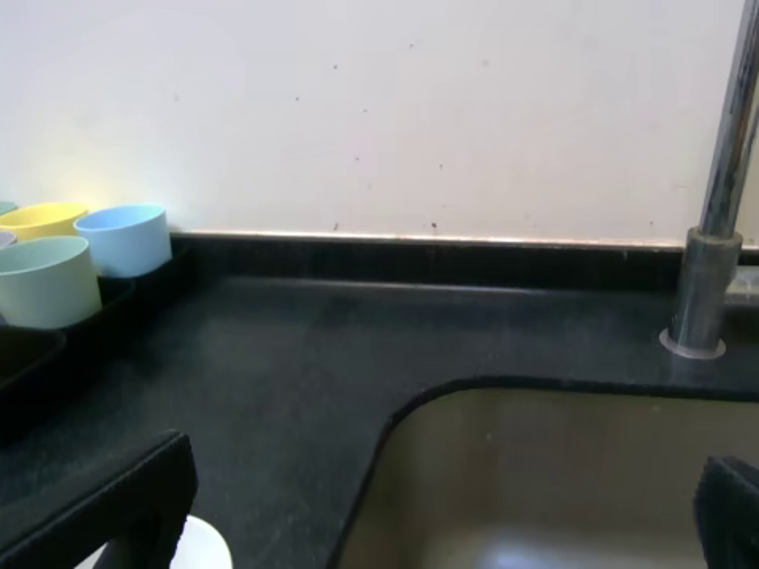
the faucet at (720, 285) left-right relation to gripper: right
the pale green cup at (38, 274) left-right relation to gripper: left
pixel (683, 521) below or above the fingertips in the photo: below
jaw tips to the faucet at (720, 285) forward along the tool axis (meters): 0.27
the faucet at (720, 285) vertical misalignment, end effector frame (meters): down: 0.10
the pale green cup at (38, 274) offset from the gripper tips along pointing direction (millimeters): 264
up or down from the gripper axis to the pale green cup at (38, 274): down
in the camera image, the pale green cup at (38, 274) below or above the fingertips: above
